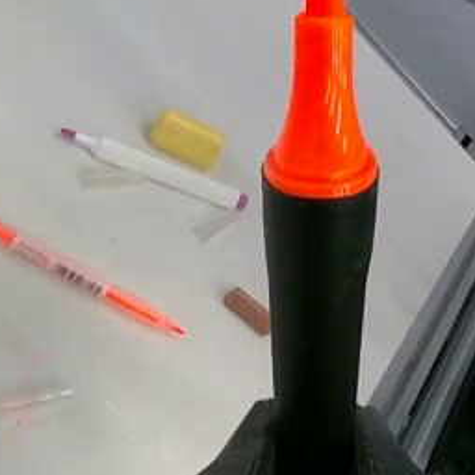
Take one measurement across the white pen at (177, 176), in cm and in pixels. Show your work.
Actual size ≈ 11.2 cm
Endpoints: (60, 130), (246, 204)
Size in pixels = √((246 - 60)² + (204 - 130)²) = 200 px
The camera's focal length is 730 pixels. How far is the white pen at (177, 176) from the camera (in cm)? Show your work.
Distance = focal length × actual size / size in pixels = 730 × 11.2 / 200 = 40.9 cm
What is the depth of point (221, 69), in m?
0.491
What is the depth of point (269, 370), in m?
0.403
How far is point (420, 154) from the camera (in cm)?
60.5
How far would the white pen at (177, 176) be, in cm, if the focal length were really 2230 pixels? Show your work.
Distance = focal length × actual size / size in pixels = 2230 × 11.2 / 200 = 124.9 cm
